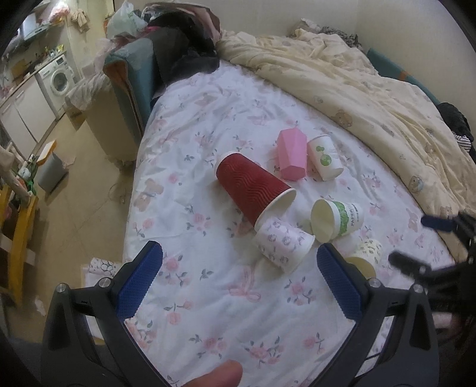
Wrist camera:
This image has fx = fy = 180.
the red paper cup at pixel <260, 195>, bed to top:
7.9cm
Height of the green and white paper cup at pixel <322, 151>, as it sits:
5.6cm
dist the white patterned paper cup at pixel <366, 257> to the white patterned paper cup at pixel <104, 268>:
75.1cm
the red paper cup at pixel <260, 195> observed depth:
24.9cm
